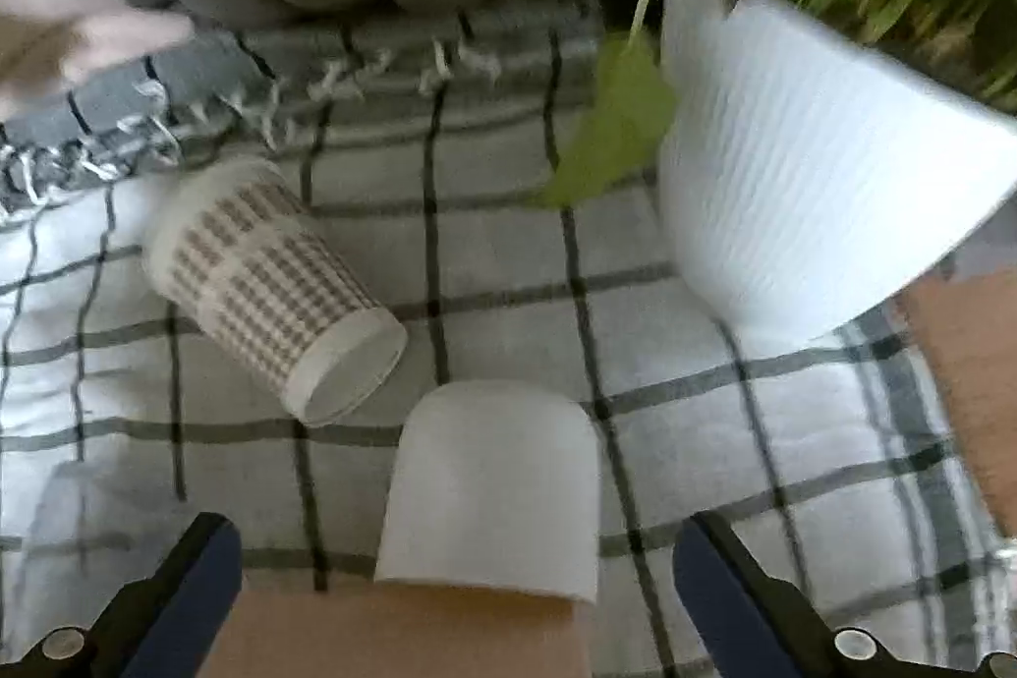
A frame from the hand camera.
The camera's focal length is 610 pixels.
Give me the depth of the checked cloth. In cm, please. Answer: Approximately 29.1 cm.
How much distance lies between the white frosted cup at <492, 501> and the checked cloth at <416, 138>, point to point, in cm? Answer: Approximately 19.9 cm.
How much is the width of the white frosted cup at <492, 501>, in cm? Answer: Approximately 6.2 cm.
